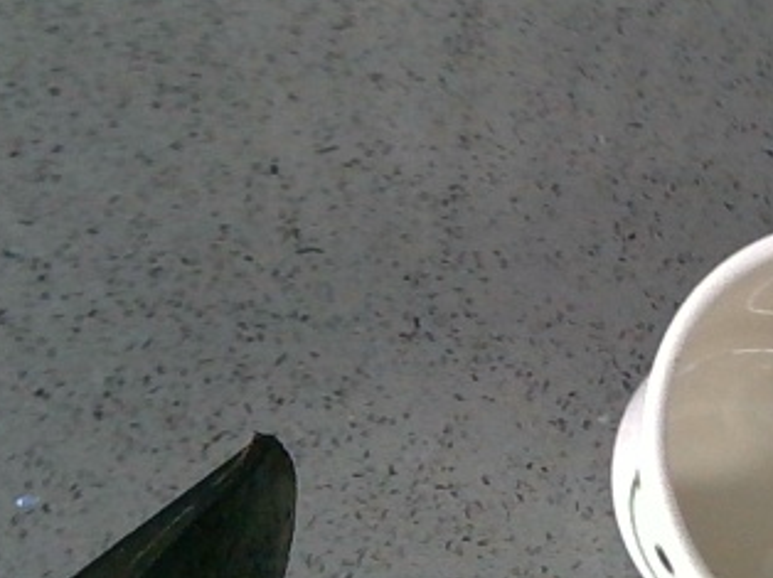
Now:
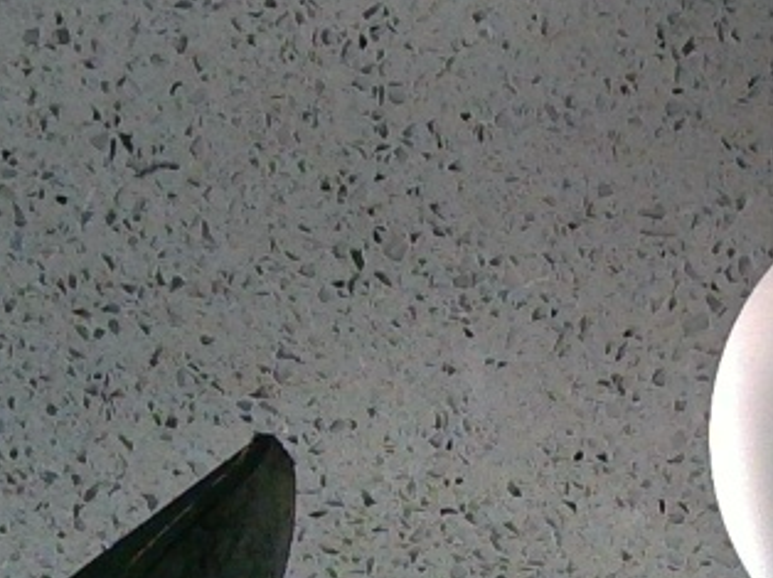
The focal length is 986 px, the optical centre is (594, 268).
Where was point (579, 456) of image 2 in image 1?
[530, 465]
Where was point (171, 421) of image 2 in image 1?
[279, 400]
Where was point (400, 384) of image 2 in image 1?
[427, 402]
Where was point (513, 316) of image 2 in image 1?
[504, 372]
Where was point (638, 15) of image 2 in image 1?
[605, 214]
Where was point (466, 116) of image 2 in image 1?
[497, 252]
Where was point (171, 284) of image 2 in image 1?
[301, 318]
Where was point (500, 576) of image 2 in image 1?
[466, 536]
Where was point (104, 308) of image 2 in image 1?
[257, 325]
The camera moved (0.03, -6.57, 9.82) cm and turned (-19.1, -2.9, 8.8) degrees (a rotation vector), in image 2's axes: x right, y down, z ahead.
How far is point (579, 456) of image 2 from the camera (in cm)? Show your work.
Same point in image 1: (530, 465)
Lens distortion: small
Without the rotation = (530, 465) rotated by (19.1, 2.9, -8.8) degrees = (586, 138)
Disparity in y = 138 − 456 = -318 px
Pixels from centre = 138 − 268 = -130 px
Depth = (focal length × move down − pixels from centre × move ahead) / disparity = (986 × (-6.57) − (-130) × 9.82) / (-318) = (-6478.02 − (-1276.6)) / (-318) = -5201.42 / (-318) = 16.4 cm
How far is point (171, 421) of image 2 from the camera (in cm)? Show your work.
Same point in image 1: (279, 400)
Lens distortion: small
Without the rotation = (279, 400) rotated by (19.1, 2.9, -8.8) degrees = (331, 113)
Disparity in y = 113 − 421 = -308 px
Pixels from centre = 113 − 268 = -155 px
Depth = (focal length × move down − pixels from centre × move ahead) / disparity = (986 × (-6.57) − (-155) × 9.82) / (-308) = (-6478.02 − (-1522.1)) / (-308) = -4955.92 / (-308) = 16.1 cm
